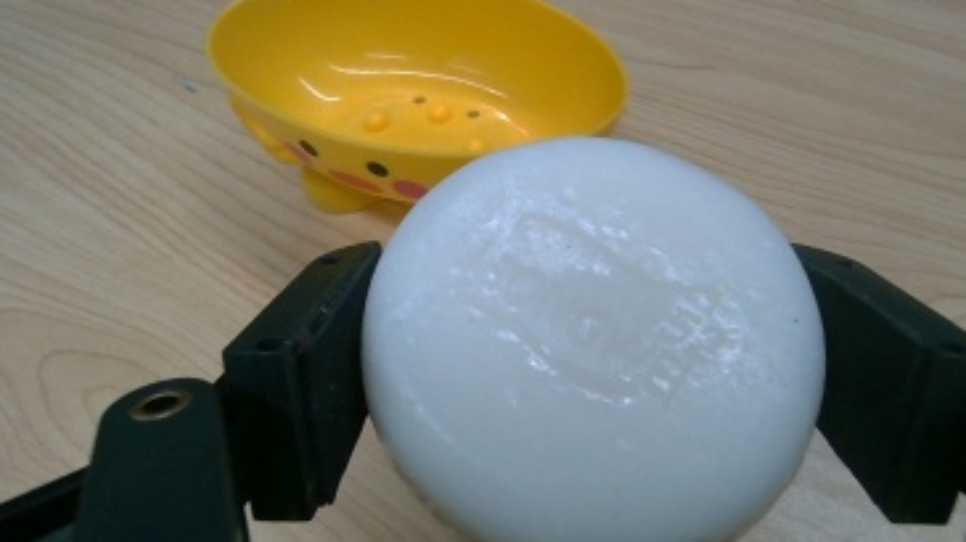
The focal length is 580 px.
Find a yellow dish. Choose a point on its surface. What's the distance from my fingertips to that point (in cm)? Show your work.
Where the fingertips would meet: pixel (576, 292), depth ≈ 11.2 cm
Yellow dish: pixel (414, 72), depth ≈ 20.0 cm
Forward = object depth − fingertip depth = 20.0 − 11.2 = 8.8 cm
Right of the fingertips ≈ -4.9 cm
Down from the fingertips ≈ -7.1 cm
Straight-line distance = √(forward² + right² + down²) = √(8.8² + (-4.9)² + (-7.1)²) = 12.3 cm
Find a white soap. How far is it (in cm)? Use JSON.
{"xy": [594, 345], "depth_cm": 7.1}
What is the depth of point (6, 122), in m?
0.23
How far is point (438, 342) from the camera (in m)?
0.07
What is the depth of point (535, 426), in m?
0.07
